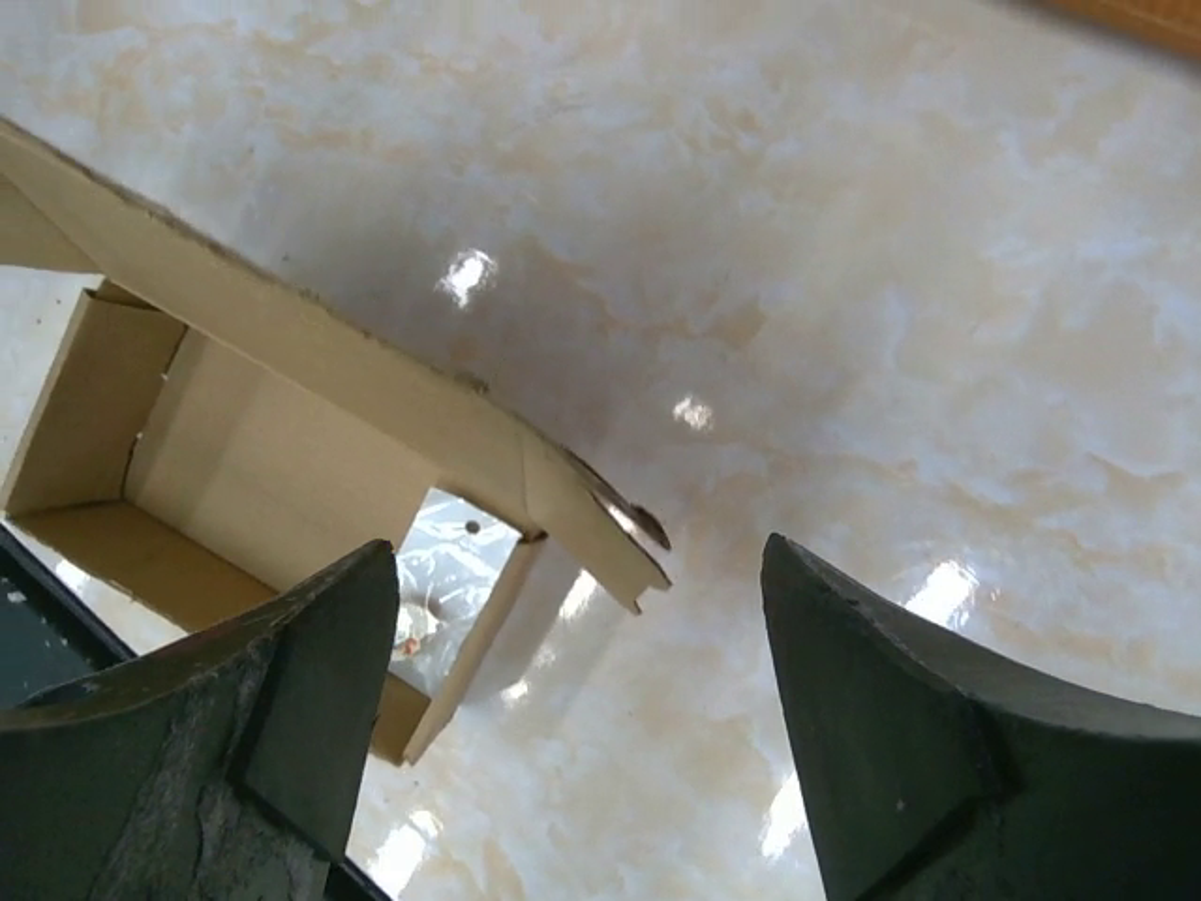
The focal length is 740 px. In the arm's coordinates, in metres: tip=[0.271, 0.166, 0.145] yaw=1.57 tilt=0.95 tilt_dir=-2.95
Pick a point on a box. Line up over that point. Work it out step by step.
Box: at (222, 436)
Going straight down, the gripper lands at: (677, 529)
Offset right in the image: about -0.204 m
Offset up in the image: about 0.038 m
Image right, in the arm's axes = (cos(yaw), sin(yaw)) = (cos(1.57), sin(1.57)) = (0.001, 1.000)
Image up, in the arm's axes = (-sin(yaw), cos(yaw)) = (-1.000, 0.001)
Move = offset right * image right + offset up * image up = -0.204 * (0.001, 1.000) + 0.038 * (-1.000, 0.001) = (-0.038, -0.204) m
Goal = tip + move = (0.271, 0.166) + (-0.038, -0.204) = (0.233, -0.038) m
Length of the move = sqrt((-0.038)^2 + (-0.204)^2) = 0.208 m
Lined up before moving (within 0.02 m)? 0.208 >= 0.02, so no
